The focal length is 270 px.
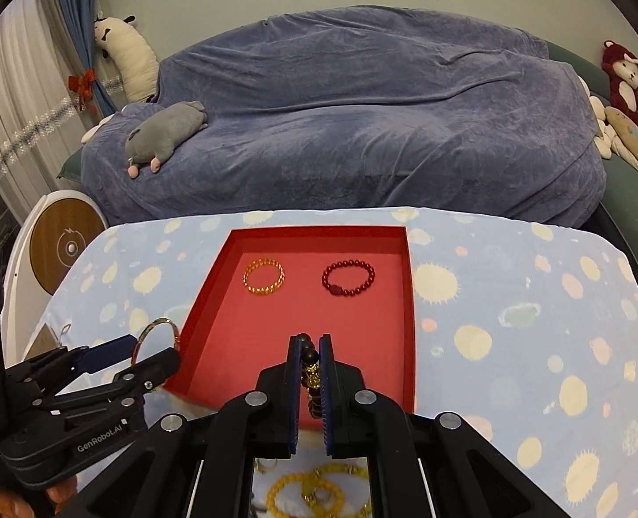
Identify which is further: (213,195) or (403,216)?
(213,195)

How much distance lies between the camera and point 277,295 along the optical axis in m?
0.349

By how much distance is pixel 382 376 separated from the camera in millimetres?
254

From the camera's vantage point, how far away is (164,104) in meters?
1.233

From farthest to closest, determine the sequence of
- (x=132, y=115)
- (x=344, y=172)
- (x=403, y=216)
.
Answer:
(x=132, y=115) > (x=344, y=172) > (x=403, y=216)

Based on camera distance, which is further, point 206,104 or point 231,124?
point 206,104

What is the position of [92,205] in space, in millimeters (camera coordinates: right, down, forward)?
(-1066, -278, 953)

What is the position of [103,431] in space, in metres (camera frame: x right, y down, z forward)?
(-0.094, 0.073, 0.072)

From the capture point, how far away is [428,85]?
905 millimetres

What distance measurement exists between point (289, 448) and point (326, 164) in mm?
823

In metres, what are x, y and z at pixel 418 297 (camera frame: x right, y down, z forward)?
(0.121, 0.045, 0.316)

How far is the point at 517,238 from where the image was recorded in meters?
0.357

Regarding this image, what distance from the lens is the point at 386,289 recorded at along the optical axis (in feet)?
1.082

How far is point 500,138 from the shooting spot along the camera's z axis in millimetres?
702

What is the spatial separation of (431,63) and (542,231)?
943 mm

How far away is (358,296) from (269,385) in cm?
25.7

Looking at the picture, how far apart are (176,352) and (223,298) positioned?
19.7 cm

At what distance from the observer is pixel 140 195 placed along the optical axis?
95.1cm

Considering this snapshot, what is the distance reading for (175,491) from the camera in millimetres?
38

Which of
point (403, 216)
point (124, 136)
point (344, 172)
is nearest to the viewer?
point (403, 216)

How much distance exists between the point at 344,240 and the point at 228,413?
31.7 cm

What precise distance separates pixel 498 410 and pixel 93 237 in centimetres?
148.5

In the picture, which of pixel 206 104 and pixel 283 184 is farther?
pixel 206 104
